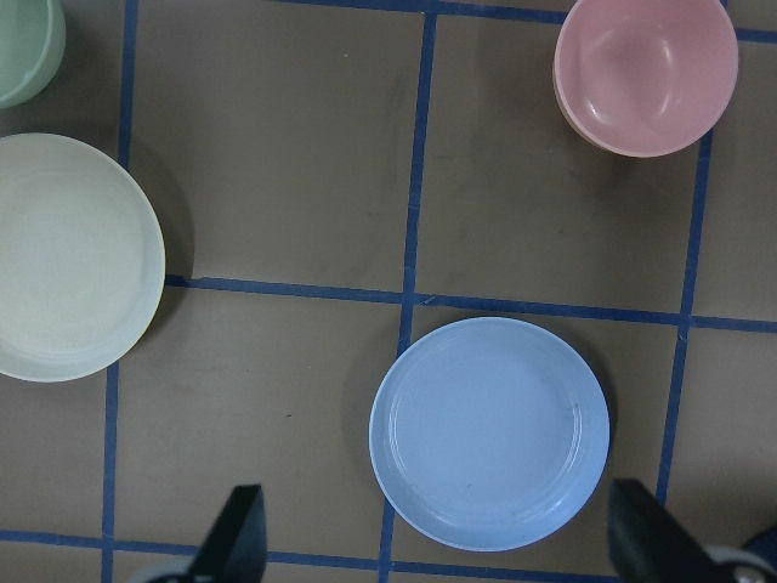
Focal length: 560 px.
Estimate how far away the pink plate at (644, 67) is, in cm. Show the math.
Actual span ~ 13.6 cm
Edge pixels: (554, 78), (735, 78)
Span in the image = 735 - 554 = 181 px
Depth = focal length * actual span / span in the image = 560 * 13.6 / 181 = 42.1 cm
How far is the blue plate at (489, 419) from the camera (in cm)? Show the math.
Actual span ~ 20.2 cm
Edge pixels: (369, 434), (608, 434)
Span in the image = 608 - 369 = 239 px
Depth = focal length * actual span / span in the image = 560 * 20.2 / 239 = 47.3 cm
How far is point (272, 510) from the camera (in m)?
0.503
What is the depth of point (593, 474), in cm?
48.2
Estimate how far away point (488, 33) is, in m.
0.470
